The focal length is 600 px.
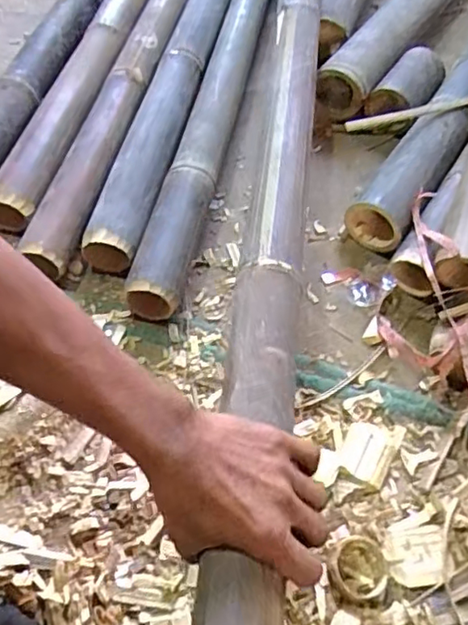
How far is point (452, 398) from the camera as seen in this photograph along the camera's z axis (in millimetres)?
645

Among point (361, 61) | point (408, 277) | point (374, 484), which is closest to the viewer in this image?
point (374, 484)

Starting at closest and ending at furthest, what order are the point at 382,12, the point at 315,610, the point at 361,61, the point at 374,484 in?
the point at 315,610 → the point at 374,484 → the point at 361,61 → the point at 382,12

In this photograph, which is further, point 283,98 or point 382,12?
point 382,12

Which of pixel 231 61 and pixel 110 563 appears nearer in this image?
pixel 110 563

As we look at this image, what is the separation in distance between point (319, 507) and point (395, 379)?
22.6cm

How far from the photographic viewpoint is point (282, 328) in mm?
529

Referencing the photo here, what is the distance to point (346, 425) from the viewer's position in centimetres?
61.3

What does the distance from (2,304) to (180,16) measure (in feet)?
2.195

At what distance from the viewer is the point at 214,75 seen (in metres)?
0.793

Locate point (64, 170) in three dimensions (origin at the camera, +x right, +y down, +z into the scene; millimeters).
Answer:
(-201, -168, 685)

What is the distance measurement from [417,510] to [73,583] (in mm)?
307

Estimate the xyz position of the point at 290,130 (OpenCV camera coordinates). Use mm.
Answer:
(65, -209, 673)

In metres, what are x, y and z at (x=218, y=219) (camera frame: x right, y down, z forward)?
(-0.020, -0.117, 0.741)

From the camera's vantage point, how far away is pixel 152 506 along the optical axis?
21.82 inches

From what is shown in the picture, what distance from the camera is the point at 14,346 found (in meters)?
0.366

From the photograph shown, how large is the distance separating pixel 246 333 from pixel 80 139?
356 mm

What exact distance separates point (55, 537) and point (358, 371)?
1.093ft

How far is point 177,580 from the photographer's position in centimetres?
52.1

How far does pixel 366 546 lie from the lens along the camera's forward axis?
0.559m

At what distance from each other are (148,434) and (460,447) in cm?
34.1

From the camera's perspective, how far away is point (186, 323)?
65.5cm

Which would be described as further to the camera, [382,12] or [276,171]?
[382,12]
